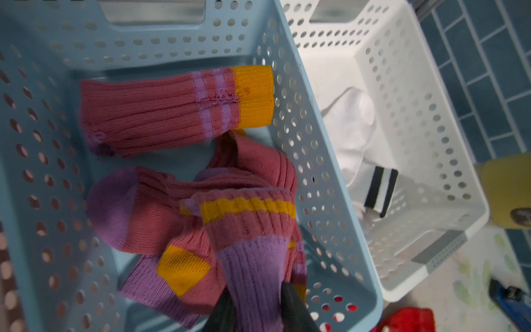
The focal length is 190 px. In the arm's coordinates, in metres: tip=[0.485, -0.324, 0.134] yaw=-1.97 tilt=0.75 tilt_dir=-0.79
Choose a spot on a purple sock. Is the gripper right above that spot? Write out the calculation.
Purple sock: pixel (252, 258)
Spot straight below the gripper: (259, 282)
Error right in the picture ≈ -0.008 m
Error up in the picture ≈ 0.013 m
Picture right, in the arm's axes = (cos(yaw), sin(yaw)) = (cos(-1.97), sin(-1.97)) = (-0.389, -0.921)
Picture up, in the arm's axes = (-sin(yaw), cos(yaw)) = (0.921, -0.389)
Move = error right × picture right + error up × picture up = -0.008 × (-0.389, -0.921) + 0.013 × (0.921, -0.389) = (0.015, 0.002) m
Goal = tip + move = (0.485, -0.324) + (0.015, 0.002) = (0.500, -0.322) m
Length of the move = √(0.015² + 0.002²) = 0.015 m
Lined up (within 0.02 m)? 0.015 < 0.02, so yes
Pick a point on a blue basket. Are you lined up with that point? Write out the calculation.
Blue basket: pixel (161, 46)
Spot straight below the gripper: (259, 282)
Error right in the picture ≈ -0.072 m
Error up in the picture ≈ 0.178 m
Picture right, in the arm's axes = (cos(yaw), sin(yaw)) = (cos(-1.97), sin(-1.97)) = (-0.389, -0.921)
Picture up, in the arm's axes = (-sin(yaw), cos(yaw)) = (0.921, -0.389)
Move = error right × picture right + error up × picture up = -0.072 × (-0.389, -0.921) + 0.178 × (0.921, -0.389) = (0.192, -0.003) m
Goal = tip + move = (0.485, -0.324) + (0.192, -0.003) = (0.677, -0.327) m
Length of the move = √(0.192² + (-0.003)²) = 0.192 m
Lined up (within 0.02 m)? 0.192 ≥ 0.02, so no
